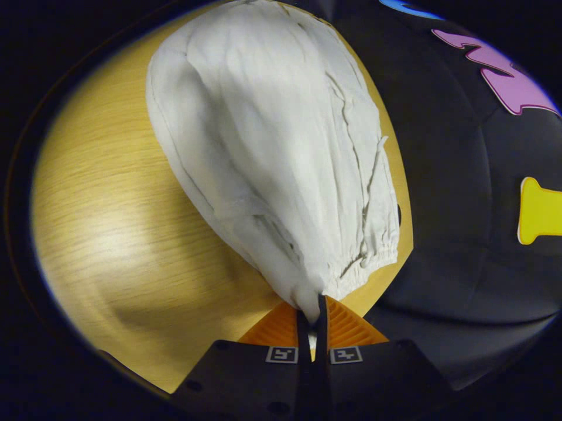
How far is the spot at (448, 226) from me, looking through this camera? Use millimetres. Around 316 mm.
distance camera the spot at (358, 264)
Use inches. That's 7.5 in.
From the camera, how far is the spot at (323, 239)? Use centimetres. About 16.0 cm from the camera.
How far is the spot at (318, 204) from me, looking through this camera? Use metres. Estimated at 0.162 m.
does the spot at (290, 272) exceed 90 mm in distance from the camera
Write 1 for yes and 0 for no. 1
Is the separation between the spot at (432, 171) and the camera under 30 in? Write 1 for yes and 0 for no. 1
